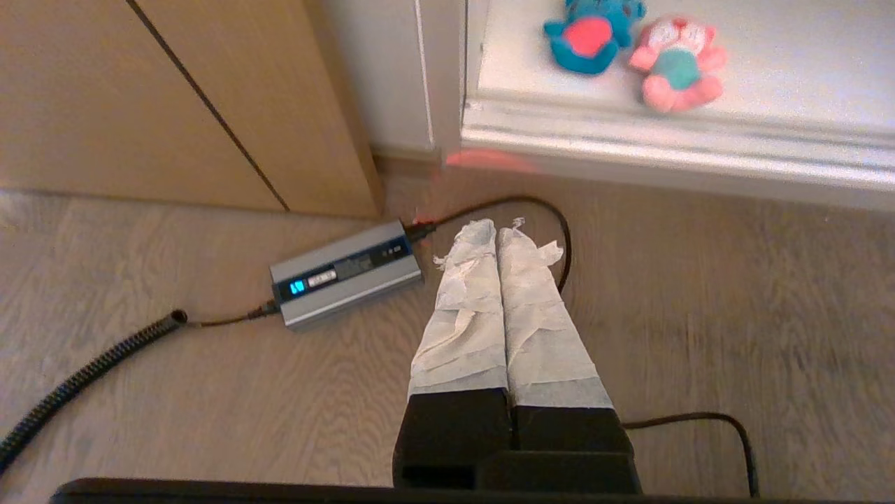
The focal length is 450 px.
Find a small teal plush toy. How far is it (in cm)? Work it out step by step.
Location: (589, 37)
Opposite edges: (548, 37), (631, 37)
Apparent size = 631 − 548 = 83 px
Real size ≈ 13.8 cm
Depth = focal length × real size / apparent size = 450 × 13.8 / 83 = 74.8 cm
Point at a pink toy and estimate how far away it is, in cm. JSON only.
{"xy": [675, 54], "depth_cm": 70.4}
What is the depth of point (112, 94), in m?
0.52
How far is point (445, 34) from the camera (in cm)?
55.6
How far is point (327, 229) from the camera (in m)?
0.77
